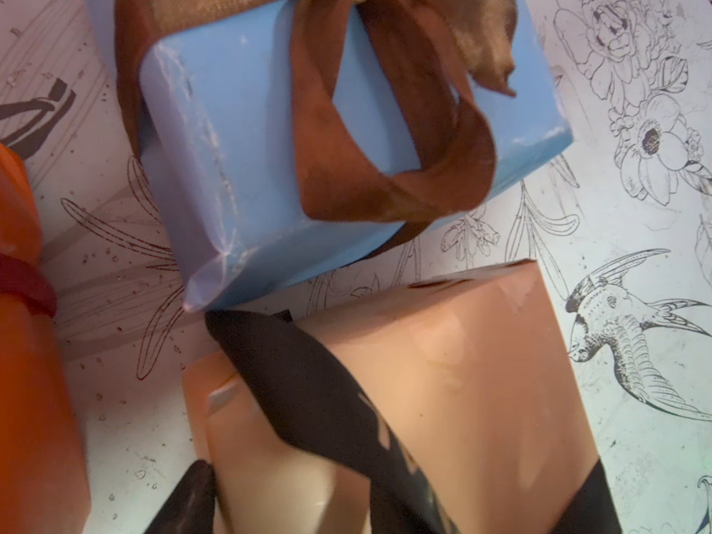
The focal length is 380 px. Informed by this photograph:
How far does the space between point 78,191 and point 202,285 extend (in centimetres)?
9.3

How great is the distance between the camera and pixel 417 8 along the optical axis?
10.0 cm

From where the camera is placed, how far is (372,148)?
0.332 feet

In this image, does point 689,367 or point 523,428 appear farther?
point 689,367

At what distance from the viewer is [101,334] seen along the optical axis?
0.131 m

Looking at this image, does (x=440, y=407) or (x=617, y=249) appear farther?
(x=617, y=249)

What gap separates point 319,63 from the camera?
9.1 cm

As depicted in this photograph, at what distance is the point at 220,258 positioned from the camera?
0.081 meters

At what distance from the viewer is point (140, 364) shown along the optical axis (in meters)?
0.136

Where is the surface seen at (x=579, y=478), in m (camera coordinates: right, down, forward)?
(0.074, 0.067, 0.143)

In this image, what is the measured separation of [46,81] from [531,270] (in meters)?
0.198

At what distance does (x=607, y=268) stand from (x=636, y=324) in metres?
0.039

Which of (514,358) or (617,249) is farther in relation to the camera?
(617,249)

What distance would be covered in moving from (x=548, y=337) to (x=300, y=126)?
0.373 feet

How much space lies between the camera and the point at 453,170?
0.102 m

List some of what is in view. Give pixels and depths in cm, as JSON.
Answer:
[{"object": "peach paper-wrapped box", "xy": [447, 384], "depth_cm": 12.0}]

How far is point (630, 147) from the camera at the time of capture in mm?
299

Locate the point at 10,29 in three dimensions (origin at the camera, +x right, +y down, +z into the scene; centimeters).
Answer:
(-13.6, -8.8, 13.0)
